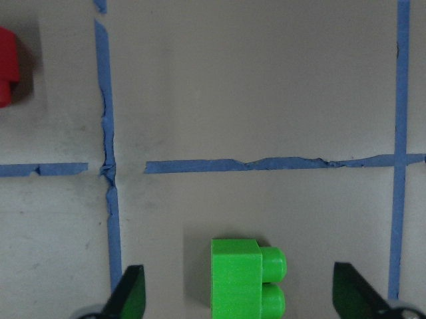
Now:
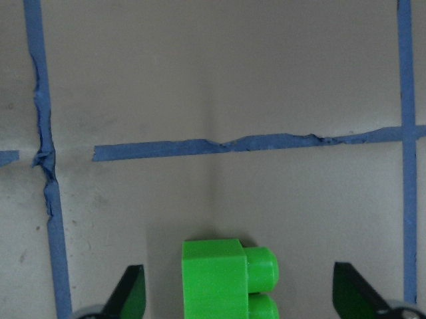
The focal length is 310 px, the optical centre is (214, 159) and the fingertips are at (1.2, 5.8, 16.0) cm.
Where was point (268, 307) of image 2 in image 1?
[277, 294]
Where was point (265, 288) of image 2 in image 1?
[275, 279]
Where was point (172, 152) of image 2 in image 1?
[207, 168]
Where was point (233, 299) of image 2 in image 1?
[250, 286]
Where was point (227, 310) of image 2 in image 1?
[245, 294]
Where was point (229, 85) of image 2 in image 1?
[253, 117]
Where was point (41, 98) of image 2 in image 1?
[107, 122]
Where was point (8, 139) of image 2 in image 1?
[80, 153]
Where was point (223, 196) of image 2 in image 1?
[245, 204]
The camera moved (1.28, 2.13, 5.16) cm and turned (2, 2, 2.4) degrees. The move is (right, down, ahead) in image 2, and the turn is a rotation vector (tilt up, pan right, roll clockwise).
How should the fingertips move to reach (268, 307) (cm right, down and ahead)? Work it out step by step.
Match in image 1: (277, 294)
Lens distortion: small
Without the rotation = (277, 294) rotated by (-2, -2, -2.4) degrees = (273, 304)
Parallax in x = 273 - 268 = 5 px, too small to triangulate
Depth ≈ 19.0 cm
Right of the camera = (x - centre x) * depth / focal length = (268 - 214) * 19.0 / 310 = 3.3 cm
Down from the camera = (y - centre y) * depth / focal length = (307 - 159) * 19.0 / 310 = 9.1 cm
From the fingertips = (right, down, depth) - fingertips = (3.3, 9.1, 19.0) - (1.2, 5.8, 16.0) = (2.1, 3.3, 3.0) cm
Between the fingers? no
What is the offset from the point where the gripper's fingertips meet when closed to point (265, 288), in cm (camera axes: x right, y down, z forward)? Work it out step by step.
Match in image 1: (275, 279)
Lens distortion: small
Without the rotation = (275, 279) rotated by (-2, -2, -2.4) degrees = (270, 288)
Parallax in x = 270 - 265 = 5 px, too small to triangulate
Depth ≈ 18.7 cm
Right of the camera = (x - centre x) * depth / focal length = (265 - 214) * 18.7 / 310 = 3.1 cm
Down from the camera = (y - centre y) * depth / focal length = (288 - 159) * 18.7 / 310 = 7.8 cm
From the fingertips = (right, down, depth) - fingertips = (3.1, 7.8, 18.7) - (1.2, 5.8, 16.0) = (1.9, 2.0, 2.7) cm
Between the fingers? no
